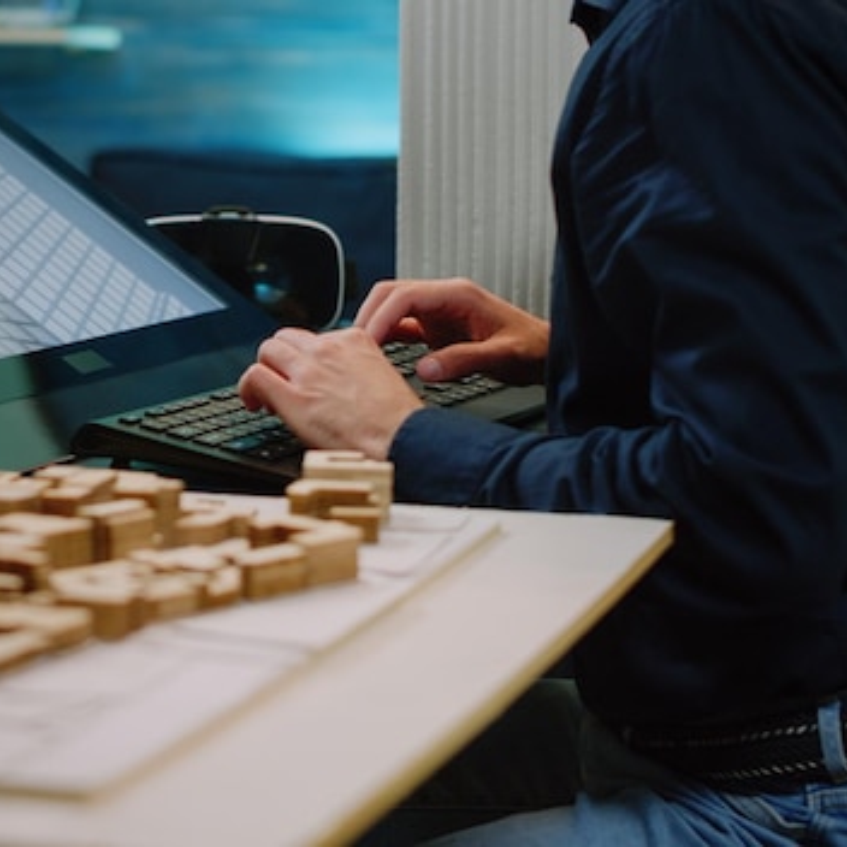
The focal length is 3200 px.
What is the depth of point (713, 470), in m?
1.98
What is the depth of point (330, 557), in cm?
179.0
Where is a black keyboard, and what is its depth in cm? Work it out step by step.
Position in the image: (261, 431)
Opposite edges: (78, 451), (540, 388)
Span in pixels = √((540 − 78)² + (451 − 388)²) = 466 px
Physical span ≈ 32.0 cm
Distance from the camera = focal length × physical span / span in pixels = 3200 × 32.0 / 466 = 219.7 cm
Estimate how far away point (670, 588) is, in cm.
203.0
